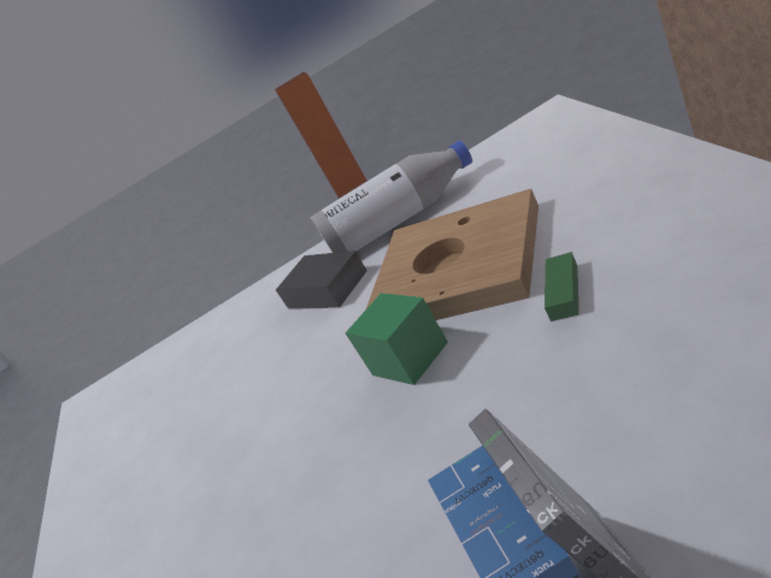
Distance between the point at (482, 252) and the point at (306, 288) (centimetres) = 19.6
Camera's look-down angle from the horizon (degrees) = 29
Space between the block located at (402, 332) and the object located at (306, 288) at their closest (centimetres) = 11.6
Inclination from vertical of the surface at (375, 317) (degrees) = 90
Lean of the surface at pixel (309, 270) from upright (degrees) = 90
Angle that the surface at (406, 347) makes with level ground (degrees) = 90
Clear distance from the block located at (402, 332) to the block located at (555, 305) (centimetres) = 9.0
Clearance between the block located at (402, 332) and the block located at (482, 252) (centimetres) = 1.1
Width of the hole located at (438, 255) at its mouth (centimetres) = 5.5
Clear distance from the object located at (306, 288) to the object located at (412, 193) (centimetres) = 0.6
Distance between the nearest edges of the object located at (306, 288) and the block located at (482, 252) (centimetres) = 3.6
